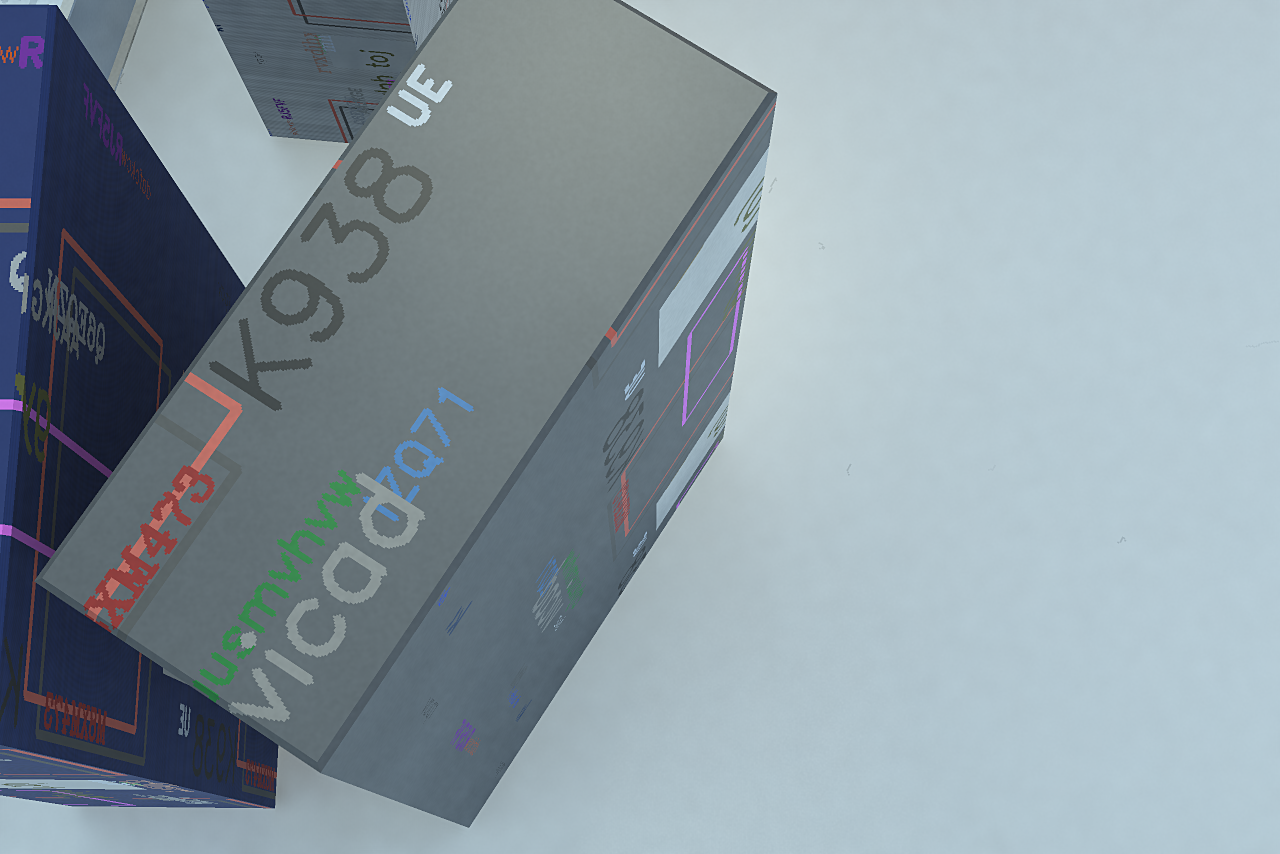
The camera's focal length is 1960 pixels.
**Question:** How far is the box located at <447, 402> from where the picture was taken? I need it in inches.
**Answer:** 9 inches

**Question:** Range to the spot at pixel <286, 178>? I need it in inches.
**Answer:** 16 inches

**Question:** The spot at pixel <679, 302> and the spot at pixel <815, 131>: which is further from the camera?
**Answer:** the spot at pixel <815, 131>

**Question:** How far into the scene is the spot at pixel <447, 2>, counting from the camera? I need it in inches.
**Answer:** 16 inches

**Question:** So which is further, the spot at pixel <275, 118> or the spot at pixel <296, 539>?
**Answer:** the spot at pixel <275, 118>

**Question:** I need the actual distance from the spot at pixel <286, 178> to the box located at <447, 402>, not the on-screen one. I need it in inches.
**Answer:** 8 inches

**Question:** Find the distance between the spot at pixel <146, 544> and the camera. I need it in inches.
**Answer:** 8 inches

